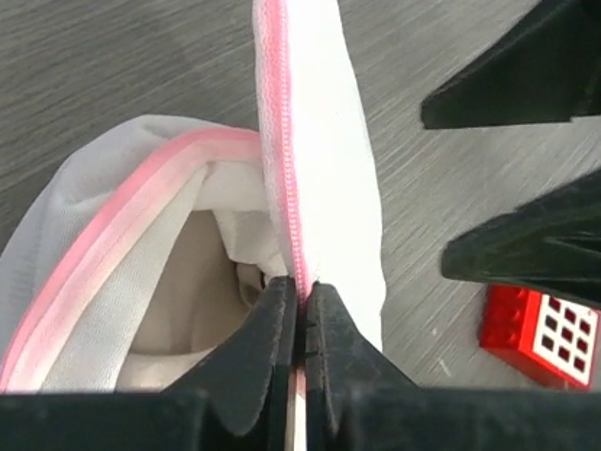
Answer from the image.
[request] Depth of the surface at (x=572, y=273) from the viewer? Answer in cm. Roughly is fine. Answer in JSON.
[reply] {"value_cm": 20}
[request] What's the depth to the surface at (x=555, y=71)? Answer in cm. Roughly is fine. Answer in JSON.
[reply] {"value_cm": 24}
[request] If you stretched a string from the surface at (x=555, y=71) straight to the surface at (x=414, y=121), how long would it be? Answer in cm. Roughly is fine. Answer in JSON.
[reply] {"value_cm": 18}
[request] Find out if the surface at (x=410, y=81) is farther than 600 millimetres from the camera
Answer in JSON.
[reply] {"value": false}
